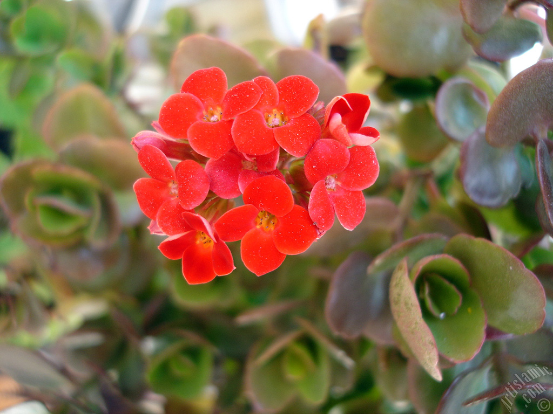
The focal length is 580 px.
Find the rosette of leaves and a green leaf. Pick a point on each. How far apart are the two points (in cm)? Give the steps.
Rosette of leaves: at (437, 297), depth: about 13.9 cm
Green leaf: at (413, 321), depth: about 12.0 cm
Offset across the image: about 1.1 cm
Depth offset = 13.9 - 12.0 = 1.9 cm
Total distance = sqrt(offset across the image^2 + depth offset^2) = sqrt(1.1^2 + 1.9^2) = 2.2 cm
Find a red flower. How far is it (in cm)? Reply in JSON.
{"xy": [207, 110], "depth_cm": 11.8}
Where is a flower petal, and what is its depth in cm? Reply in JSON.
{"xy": [191, 184], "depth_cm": 10.6}
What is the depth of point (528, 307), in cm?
12.3
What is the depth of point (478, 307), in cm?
13.2
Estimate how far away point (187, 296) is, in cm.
17.1
